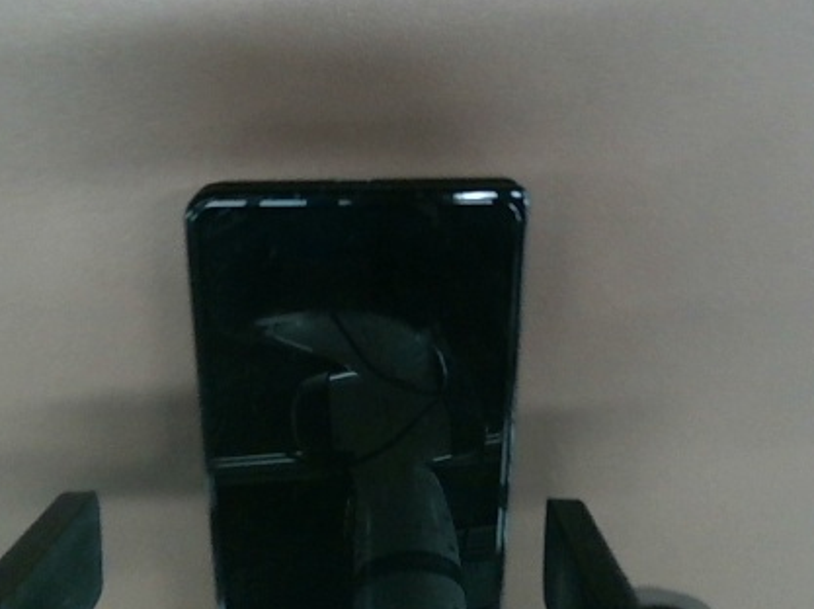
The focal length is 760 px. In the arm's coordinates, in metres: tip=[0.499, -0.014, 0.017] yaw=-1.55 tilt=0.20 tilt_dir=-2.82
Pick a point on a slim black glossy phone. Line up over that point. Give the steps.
Slim black glossy phone: at (356, 305)
Where the gripper would land: (329, 506)
Gap right in the image ≈ 0.007 m
Gap up in the image ≈ 0.047 m
Image right, in the arm's axes = (cos(yaw), sin(yaw)) = (cos(-1.55), sin(-1.55)) = (0.021, -1.000)
Image up, in the arm's axes = (-sin(yaw), cos(yaw)) = (1.000, 0.021)
Move = gap right · image right + gap up · image up = 0.007 · (0.021, -1.000) + 0.047 · (1.000, 0.021) = (0.047, -0.006) m
New position = tip + move = (0.499, -0.014) + (0.047, -0.006) = (0.546, -0.020) m
Length of the move = √(0.047² + (-0.006)²) = 0.047 m
Lined up before moving (within 0.02 m)? 0.047 ≥ 0.02, so no
